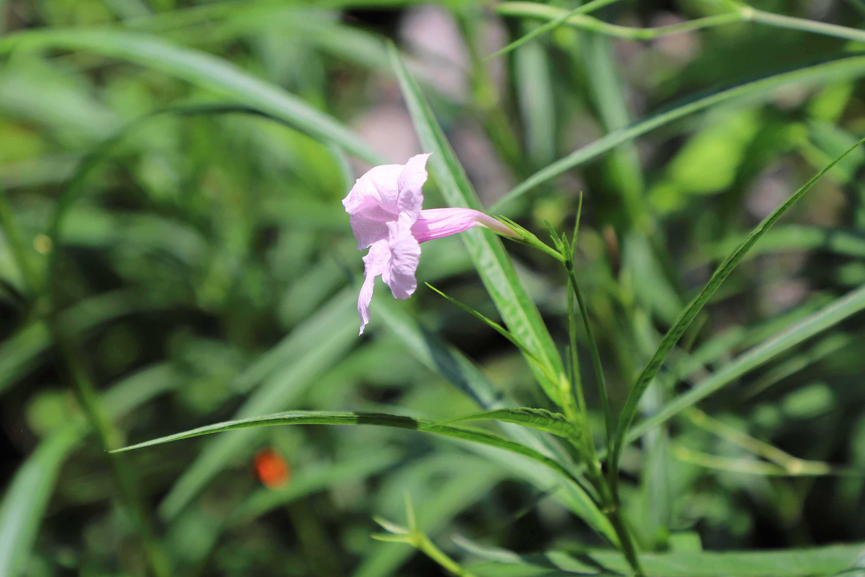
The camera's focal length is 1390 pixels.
Operator: closest to cam between the green plant stem seen at (72, 364) and the lance-shaped leaf seen at (485, 246)?
Robot: The lance-shaped leaf
Operator: Report the point-to-point distance between the green plant stem seen at (72, 364) and the lance-shaped leaf seen at (485, 246). (Unit: cm)
Robot: About 12.6 cm
